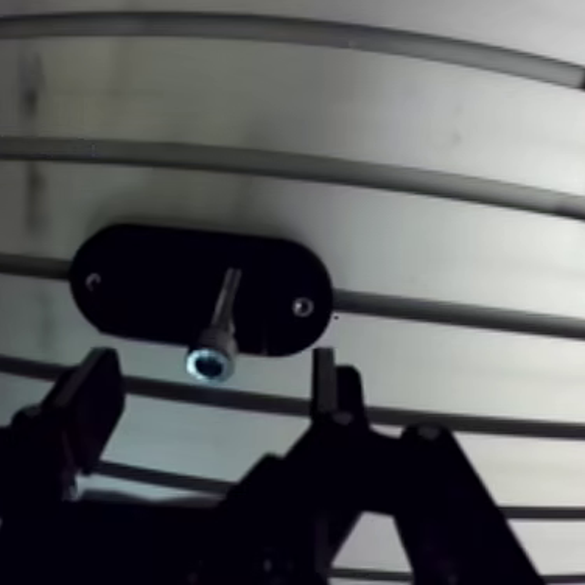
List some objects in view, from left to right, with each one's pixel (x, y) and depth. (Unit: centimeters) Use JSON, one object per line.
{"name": "black oval plate", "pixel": [136, 282], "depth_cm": 21.8}
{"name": "metal bolt", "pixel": [210, 358], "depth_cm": 18.4}

